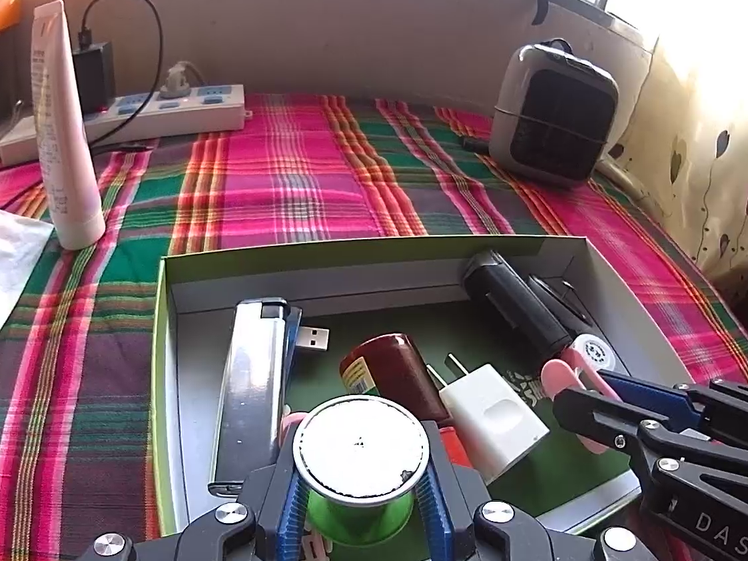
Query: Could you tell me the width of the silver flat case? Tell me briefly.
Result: It's about 2.2 cm across.
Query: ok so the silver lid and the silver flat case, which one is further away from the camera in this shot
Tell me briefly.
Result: Looks like the silver flat case.
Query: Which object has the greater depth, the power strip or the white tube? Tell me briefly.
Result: I'd go with the power strip.
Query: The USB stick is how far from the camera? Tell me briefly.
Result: Roughly 17.6 cm from the viewpoint.
